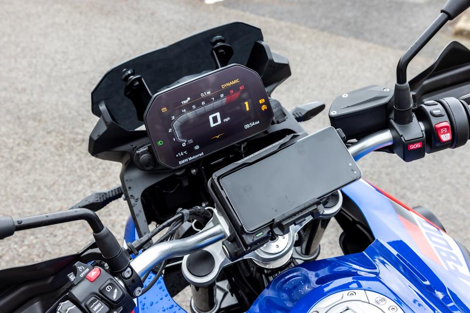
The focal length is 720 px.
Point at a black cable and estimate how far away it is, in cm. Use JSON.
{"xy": [166, 224], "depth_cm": 95.8}
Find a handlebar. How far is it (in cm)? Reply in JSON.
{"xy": [175, 249], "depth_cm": 92.8}
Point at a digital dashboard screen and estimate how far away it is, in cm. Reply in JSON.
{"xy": [207, 115], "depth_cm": 99.9}
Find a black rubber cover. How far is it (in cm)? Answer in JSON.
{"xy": [112, 250], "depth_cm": 86.9}
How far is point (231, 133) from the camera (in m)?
1.03
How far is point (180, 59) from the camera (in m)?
1.09
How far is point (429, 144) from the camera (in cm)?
106.8
